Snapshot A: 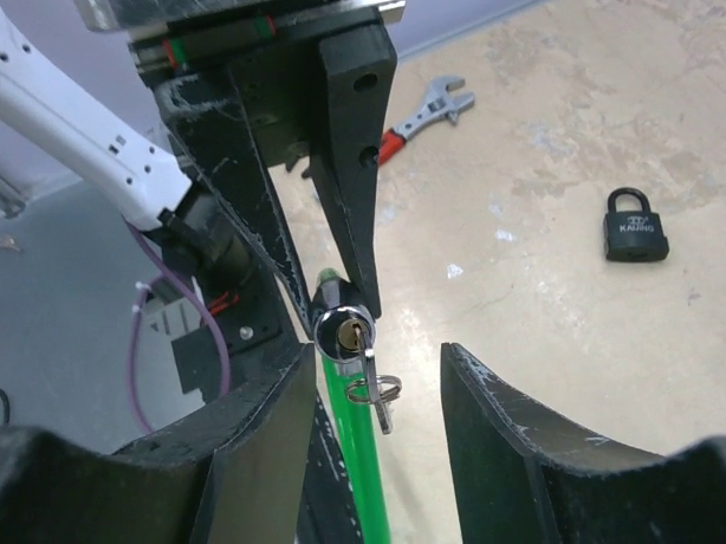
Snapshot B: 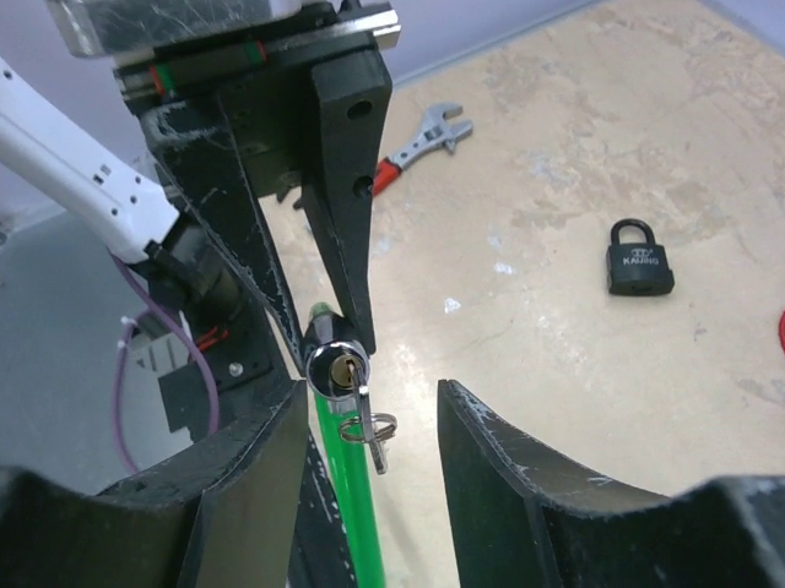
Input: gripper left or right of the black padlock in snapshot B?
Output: left
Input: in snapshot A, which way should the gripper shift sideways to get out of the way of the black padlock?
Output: left
